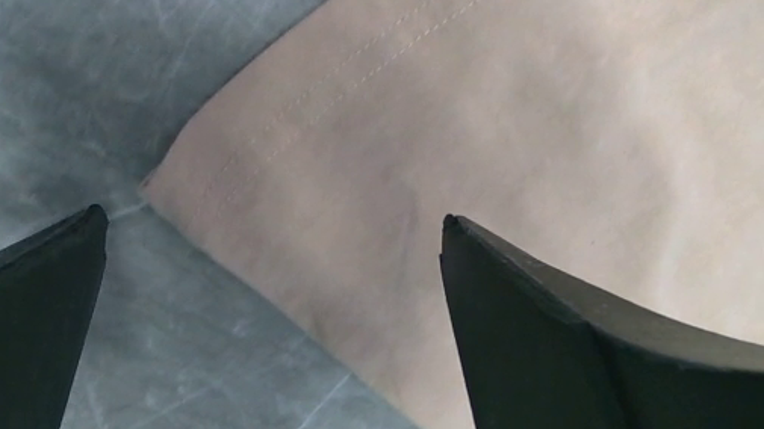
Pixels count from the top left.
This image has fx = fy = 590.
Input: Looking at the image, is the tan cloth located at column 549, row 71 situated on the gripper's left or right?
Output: right
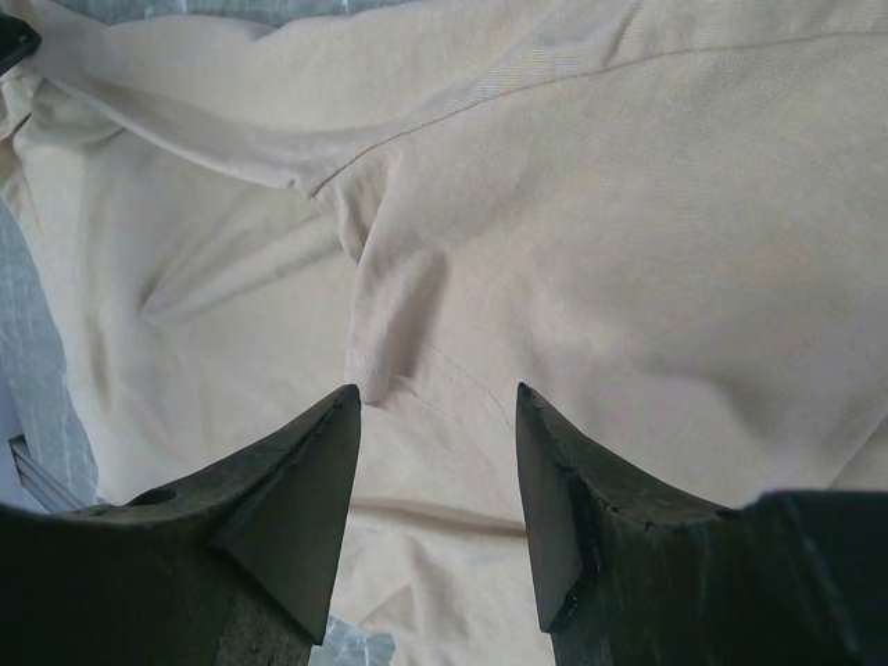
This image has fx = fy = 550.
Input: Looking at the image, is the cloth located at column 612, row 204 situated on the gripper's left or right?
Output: right
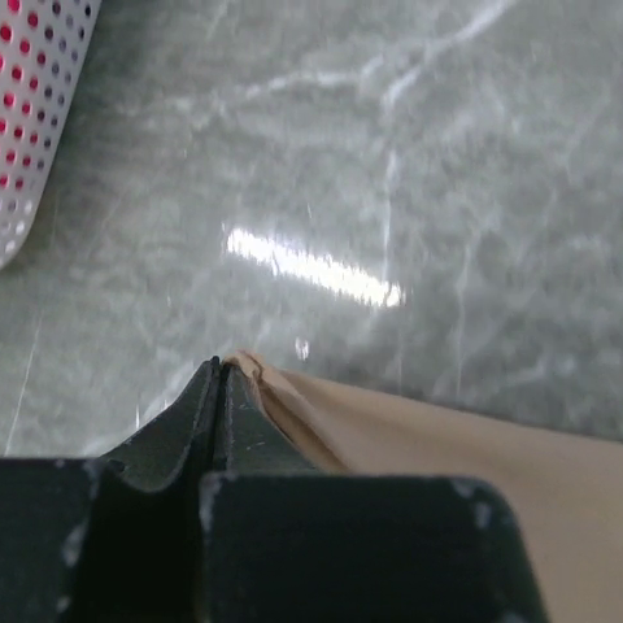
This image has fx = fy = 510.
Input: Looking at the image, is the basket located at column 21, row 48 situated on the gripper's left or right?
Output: left
